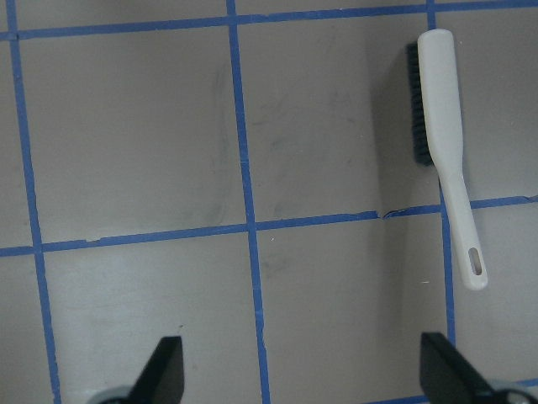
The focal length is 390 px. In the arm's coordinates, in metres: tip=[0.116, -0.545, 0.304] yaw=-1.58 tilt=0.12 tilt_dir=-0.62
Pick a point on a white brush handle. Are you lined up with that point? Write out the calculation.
White brush handle: pixel (435, 42)
Where the gripper would land: (265, 251)
Gap right in the image ≈ 0.186 m
Gap up in the image ≈ 0.230 m
Image right, in the arm's axes = (cos(yaw), sin(yaw)) = (cos(-1.58), sin(-1.58)) = (-0.009, -1.000)
Image up, in the arm's axes = (-sin(yaw), cos(yaw)) = (1.000, -0.009)
Move = gap right * image right + gap up * image up = 0.186 * (-0.009, -1.000) + 0.230 * (1.000, -0.009) = (0.228, -0.188) m
Target = tip + move = (0.116, -0.545) + (0.228, -0.188) = (0.344, -0.733) m
Length of the move = sqrt(0.228^2 + (-0.188)^2) = 0.296 m
Lined up (within 0.02 m)? 0.296 >= 0.02, so no
